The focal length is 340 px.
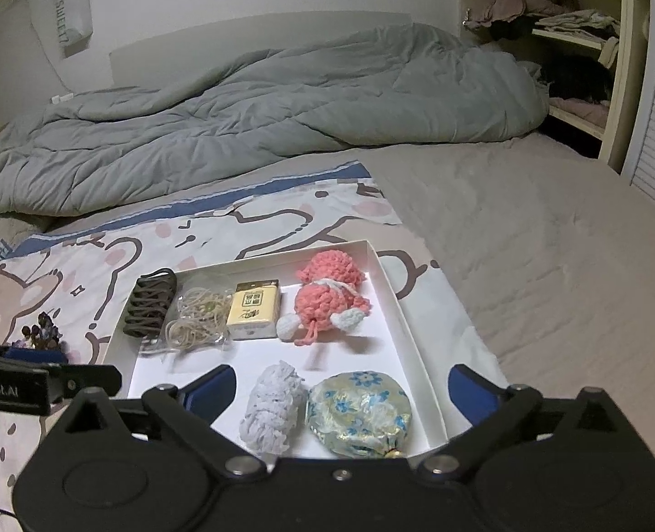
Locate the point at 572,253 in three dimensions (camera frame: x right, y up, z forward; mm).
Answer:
(400, 27, 451)

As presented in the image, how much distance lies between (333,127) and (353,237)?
1.390 ft

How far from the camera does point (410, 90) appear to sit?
0.855 m

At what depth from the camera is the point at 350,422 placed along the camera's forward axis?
24.6 cm

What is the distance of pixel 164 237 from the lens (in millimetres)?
553

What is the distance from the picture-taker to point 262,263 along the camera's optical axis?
41.9cm

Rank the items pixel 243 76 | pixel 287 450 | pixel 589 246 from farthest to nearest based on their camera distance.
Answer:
pixel 243 76, pixel 589 246, pixel 287 450

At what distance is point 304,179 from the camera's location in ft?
2.247

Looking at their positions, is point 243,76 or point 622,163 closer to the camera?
point 622,163

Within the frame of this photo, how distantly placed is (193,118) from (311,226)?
0.622m

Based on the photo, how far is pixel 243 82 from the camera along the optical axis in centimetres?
92.5

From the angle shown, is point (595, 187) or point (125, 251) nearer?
point (125, 251)

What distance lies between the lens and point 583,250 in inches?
17.84

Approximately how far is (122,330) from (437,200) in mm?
552

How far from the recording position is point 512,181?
64.4 centimetres

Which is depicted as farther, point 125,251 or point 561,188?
point 561,188

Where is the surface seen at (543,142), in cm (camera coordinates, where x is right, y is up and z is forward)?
(63.4, 37.8, 80.8)

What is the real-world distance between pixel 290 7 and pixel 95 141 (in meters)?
0.818

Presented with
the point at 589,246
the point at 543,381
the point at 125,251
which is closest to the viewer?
the point at 543,381

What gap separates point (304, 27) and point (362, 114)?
1.915 ft

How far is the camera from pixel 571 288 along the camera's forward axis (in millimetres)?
395

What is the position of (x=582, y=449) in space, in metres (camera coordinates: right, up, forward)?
(0.051, -0.037, 0.046)

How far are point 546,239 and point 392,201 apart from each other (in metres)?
0.282
